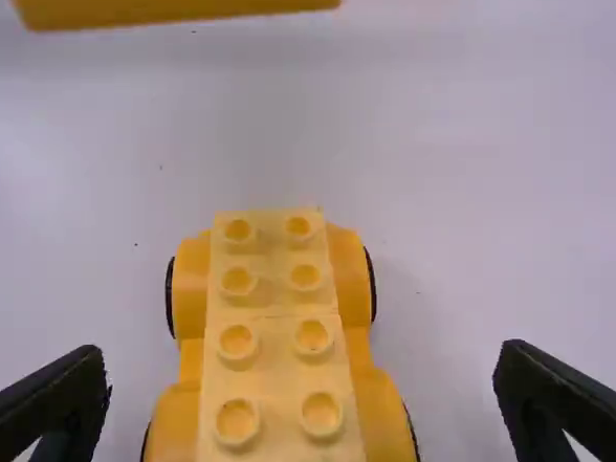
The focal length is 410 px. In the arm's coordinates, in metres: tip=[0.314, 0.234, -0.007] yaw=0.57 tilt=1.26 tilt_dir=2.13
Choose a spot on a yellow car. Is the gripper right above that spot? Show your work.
Yellow car: at (383, 438)
Spot straight below the gripper: (302, 366)
Error right in the picture ≈ 0.017 m
Error up in the picture ≈ -0.014 m
Picture right, in the arm's axes = (cos(yaw), sin(yaw)) = (cos(0.57), sin(0.57)) = (0.842, 0.540)
Picture up, in the arm's axes = (-sin(yaw), cos(yaw)) = (-0.540, 0.842)
Move = error right · picture right + error up · picture up = 0.017 · (0.842, 0.540) + (-0.014) · (-0.540, 0.842) = (0.022, -0.003) m
Target = tip + move = (0.314, 0.234) + (0.022, -0.003) = (0.336, 0.231) m
Distance to move = √(0.022² + (-0.003)²) = 0.022 m
Lined up (within 0.02 m)? 0.022 ≥ 0.02, so no
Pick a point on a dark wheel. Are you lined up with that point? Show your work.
Dark wheel: at (169, 270)
Spot straight below the gripper: (302, 366)
Error right in the picture ≈ -0.040 m
Error up in the picture ≈ 0.033 m
Picture right, in the arm's axes = (cos(yaw), sin(yaw)) = (cos(0.57), sin(0.57)) = (0.842, 0.540)
Picture up, in the arm's axes = (-sin(yaw), cos(yaw)) = (-0.540, 0.842)
Move = error right · picture right + error up · picture up = -0.040 · (0.842, 0.540) + 0.033 · (-0.540, 0.842) = (-0.052, 0.006) m
Target = tip + move = (0.314, 0.234) + (-0.052, 0.006) = (0.262, 0.240) m
Distance to move = √((-0.052)² + 0.006²) = 0.052 m
Lined up (within 0.02 m)? 0.052 ≥ 0.02, so no
